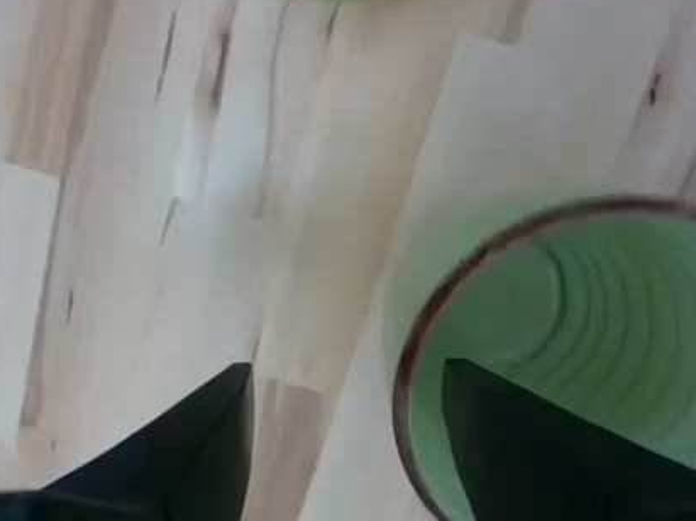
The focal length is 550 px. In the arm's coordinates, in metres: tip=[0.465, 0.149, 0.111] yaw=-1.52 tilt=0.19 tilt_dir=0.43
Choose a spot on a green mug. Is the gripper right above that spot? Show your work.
Green mug: at (513, 278)
Where the gripper would land: (342, 290)
Error right in the picture ≈ 0.062 m
Error up in the picture ≈ 0.007 m
Picture right, in the arm's axes = (cos(yaw), sin(yaw)) = (cos(-1.52), sin(-1.52)) = (0.051, -0.999)
Picture up, in the arm's axes = (-sin(yaw), cos(yaw)) = (0.999, 0.051)
Move = error right × picture right + error up × picture up = 0.062 × (0.051, -0.999) + 0.007 × (0.999, 0.051) = (0.010, -0.062) m
New position = tip + move = (0.465, 0.149) + (0.010, -0.062) = (0.475, 0.087) m
Length of the move = √(0.010² + (-0.062)²) = 0.063 m
Lined up (within 0.02 m)? 0.063 ≥ 0.02, so no
